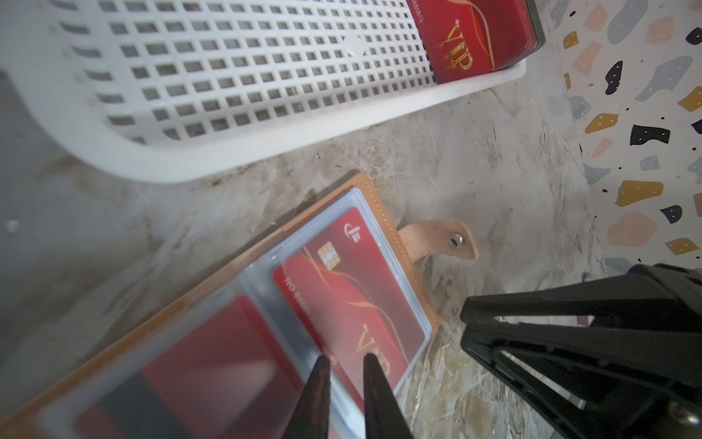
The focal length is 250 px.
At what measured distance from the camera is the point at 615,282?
4.66 inches

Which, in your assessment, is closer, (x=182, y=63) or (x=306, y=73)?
(x=182, y=63)

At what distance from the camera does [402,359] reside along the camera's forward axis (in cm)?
13.2

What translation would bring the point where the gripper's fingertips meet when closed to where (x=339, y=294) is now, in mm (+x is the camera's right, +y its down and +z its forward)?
(-4, -22, 19)

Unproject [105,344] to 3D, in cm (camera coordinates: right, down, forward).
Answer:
(-7.7, 3.4, 7.8)

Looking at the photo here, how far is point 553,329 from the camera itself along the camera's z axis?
0.339 feet

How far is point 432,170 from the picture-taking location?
18.0 cm

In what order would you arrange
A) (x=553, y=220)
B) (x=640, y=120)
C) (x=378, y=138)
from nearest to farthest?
(x=378, y=138) < (x=553, y=220) < (x=640, y=120)

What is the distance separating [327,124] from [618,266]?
62.4 cm

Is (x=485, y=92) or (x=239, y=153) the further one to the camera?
(x=485, y=92)

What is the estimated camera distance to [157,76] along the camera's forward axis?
91 millimetres

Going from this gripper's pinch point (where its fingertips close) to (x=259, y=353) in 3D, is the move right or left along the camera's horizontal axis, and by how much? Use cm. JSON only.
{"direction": "left", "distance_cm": 3.3}

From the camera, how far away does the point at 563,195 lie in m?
0.328

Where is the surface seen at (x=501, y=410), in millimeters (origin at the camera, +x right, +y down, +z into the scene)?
(122, 134, 194)

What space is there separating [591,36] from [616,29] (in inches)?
1.13

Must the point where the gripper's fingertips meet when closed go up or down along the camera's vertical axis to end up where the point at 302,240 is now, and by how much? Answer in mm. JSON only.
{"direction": "up", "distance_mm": 45}

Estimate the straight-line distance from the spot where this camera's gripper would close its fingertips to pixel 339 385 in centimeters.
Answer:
2.1

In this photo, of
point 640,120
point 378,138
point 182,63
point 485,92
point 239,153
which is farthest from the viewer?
point 640,120

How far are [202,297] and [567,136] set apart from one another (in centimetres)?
49.6

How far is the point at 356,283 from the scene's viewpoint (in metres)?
0.121

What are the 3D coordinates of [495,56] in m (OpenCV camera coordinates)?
(0.097, -0.106, 0.162)

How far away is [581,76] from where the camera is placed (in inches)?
16.94

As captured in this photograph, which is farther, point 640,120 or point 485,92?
point 640,120

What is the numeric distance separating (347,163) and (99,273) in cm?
11.1

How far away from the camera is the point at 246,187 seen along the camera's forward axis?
0.351ft

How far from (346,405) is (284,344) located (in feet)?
0.135

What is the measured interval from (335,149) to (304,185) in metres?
0.029
